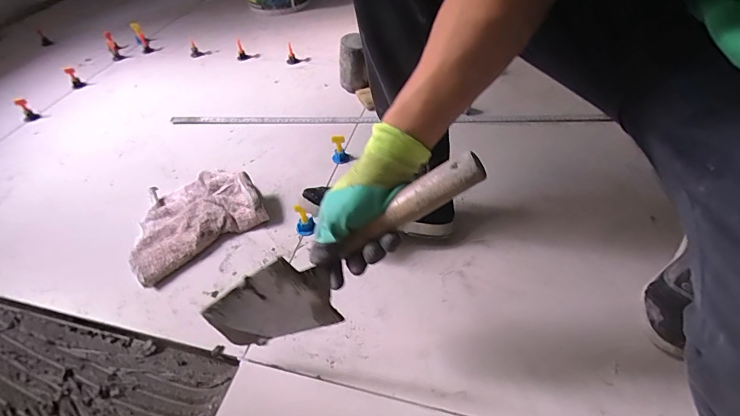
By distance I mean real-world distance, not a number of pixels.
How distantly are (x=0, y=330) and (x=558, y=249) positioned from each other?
0.832 m

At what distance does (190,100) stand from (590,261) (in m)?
0.906

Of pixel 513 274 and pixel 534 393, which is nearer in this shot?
pixel 534 393

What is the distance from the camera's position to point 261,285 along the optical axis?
41.2 centimetres

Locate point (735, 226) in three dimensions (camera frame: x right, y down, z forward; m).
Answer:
(0.231, 0.012, 0.255)

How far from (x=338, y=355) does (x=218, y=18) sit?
1.268 meters

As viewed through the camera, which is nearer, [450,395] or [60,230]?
[450,395]

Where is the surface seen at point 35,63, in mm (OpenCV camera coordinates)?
(-896, -386, 1080)

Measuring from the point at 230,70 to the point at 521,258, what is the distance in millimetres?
899

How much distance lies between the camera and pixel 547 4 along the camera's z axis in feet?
1.137

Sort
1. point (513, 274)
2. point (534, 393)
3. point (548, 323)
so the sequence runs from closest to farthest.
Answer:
point (534, 393), point (548, 323), point (513, 274)

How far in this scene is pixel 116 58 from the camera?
44.50 inches

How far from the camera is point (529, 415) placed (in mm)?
459

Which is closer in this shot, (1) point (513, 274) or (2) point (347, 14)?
(1) point (513, 274)

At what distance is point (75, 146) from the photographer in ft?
2.802

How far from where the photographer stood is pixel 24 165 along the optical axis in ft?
2.652

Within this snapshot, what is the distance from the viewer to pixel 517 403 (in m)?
0.470

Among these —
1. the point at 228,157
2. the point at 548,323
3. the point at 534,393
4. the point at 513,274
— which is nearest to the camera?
the point at 534,393

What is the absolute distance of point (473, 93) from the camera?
0.380m

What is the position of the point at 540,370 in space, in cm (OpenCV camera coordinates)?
(20.9, 20.0, 49.5)

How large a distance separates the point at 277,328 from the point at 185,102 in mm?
726

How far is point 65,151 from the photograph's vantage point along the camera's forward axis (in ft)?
2.766

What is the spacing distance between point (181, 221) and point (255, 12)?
3.192 ft
